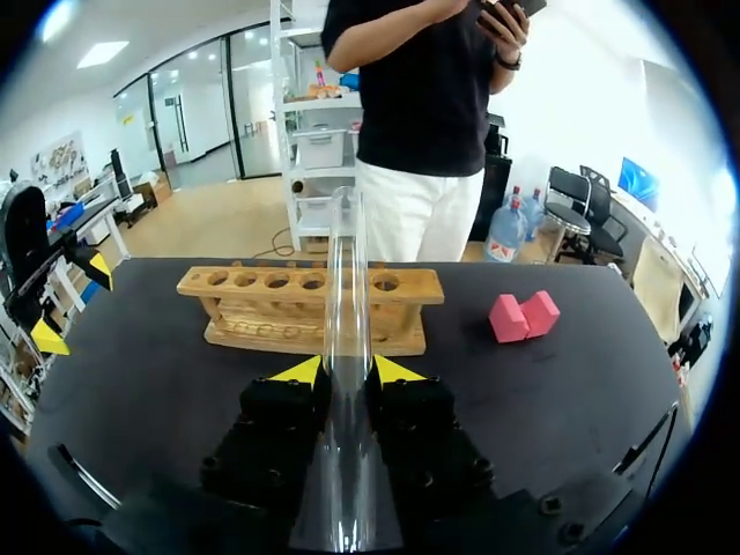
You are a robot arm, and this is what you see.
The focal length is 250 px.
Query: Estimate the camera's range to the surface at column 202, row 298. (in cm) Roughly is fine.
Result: Somewhere near 21 cm.
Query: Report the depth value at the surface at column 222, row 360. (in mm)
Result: Roughly 224 mm.
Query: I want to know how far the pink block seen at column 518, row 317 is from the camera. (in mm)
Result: 218 mm from the camera.
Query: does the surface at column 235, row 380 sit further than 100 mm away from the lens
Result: yes
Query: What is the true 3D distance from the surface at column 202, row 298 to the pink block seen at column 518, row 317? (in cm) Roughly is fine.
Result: Looks like 33 cm.
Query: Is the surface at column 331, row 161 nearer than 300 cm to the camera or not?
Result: yes
